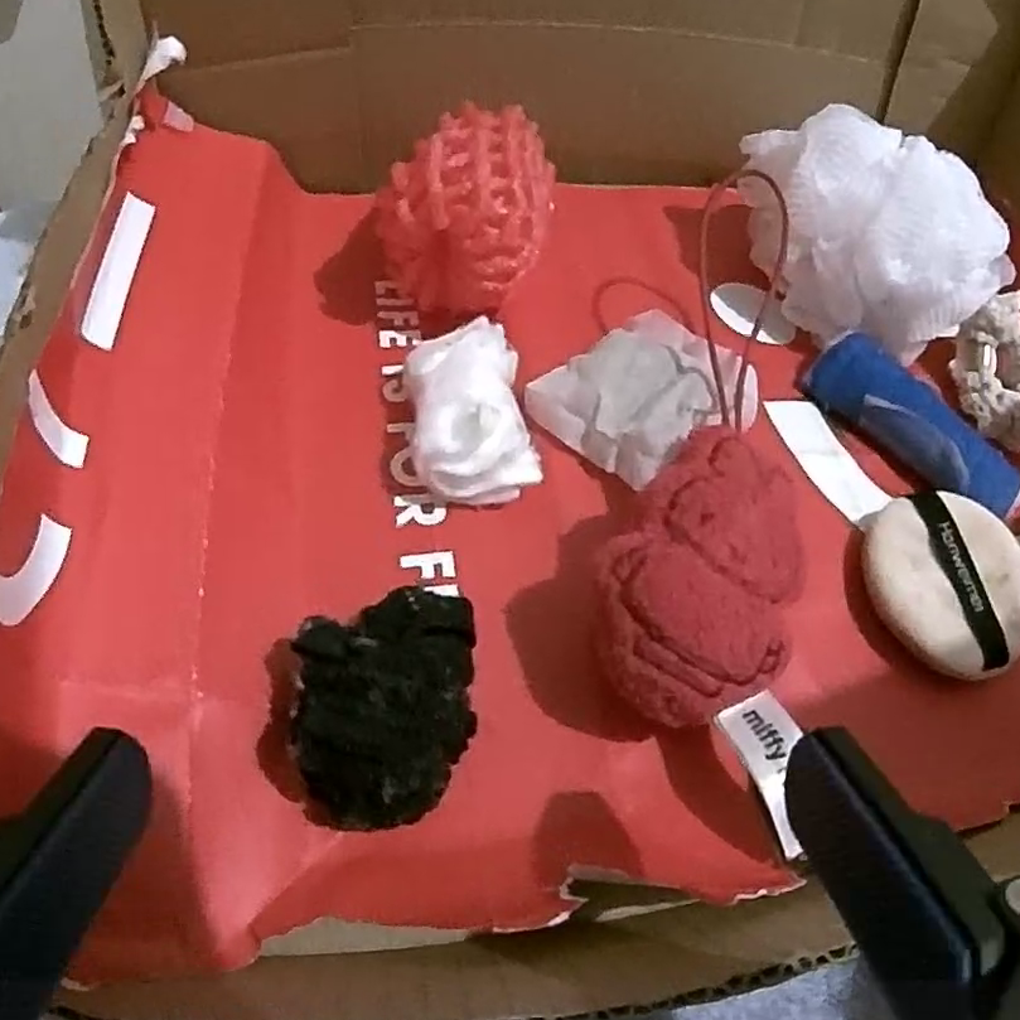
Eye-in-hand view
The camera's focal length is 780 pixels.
Left or right: which direction should I push the red plush rabbit pouch to widen its gap from the photo's centre line? Format: JSON Answer: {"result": "right"}
Does the right side of the frame lie nearer to the red plush rabbit pouch than the left side does? Format: JSON Answer: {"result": "yes"}
